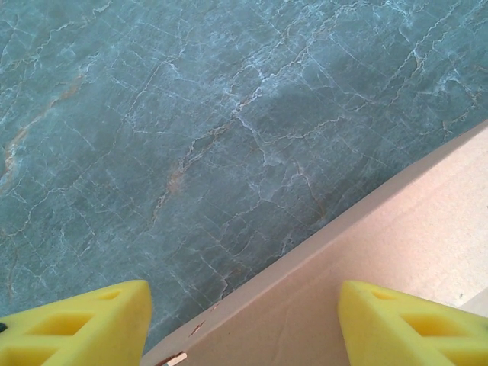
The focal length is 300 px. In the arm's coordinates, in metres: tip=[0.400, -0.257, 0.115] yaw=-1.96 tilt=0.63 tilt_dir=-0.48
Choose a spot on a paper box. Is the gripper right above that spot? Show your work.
Paper box: pixel (396, 244)
Spot straight below the gripper: (244, 294)
Error right in the picture ≈ 0.049 m
Error up in the picture ≈ 0.015 m
Picture right, in the arm's axes = (cos(yaw), sin(yaw)) = (cos(-1.96), sin(-1.96)) = (-0.379, -0.925)
Picture up, in the arm's axes = (-sin(yaw), cos(yaw)) = (0.925, -0.379)
Move = error right × picture right + error up × picture up = 0.049 × (-0.379, -0.925) + 0.015 × (0.925, -0.379) = (-0.005, -0.051) m
Goal = tip + move = (0.400, -0.257) + (-0.005, -0.051) = (0.395, -0.308) m
Length of the move = √((-0.005)² + (-0.051)²) = 0.051 m
Lined up (within 0.02 m)? 0.051 ≥ 0.02, so no
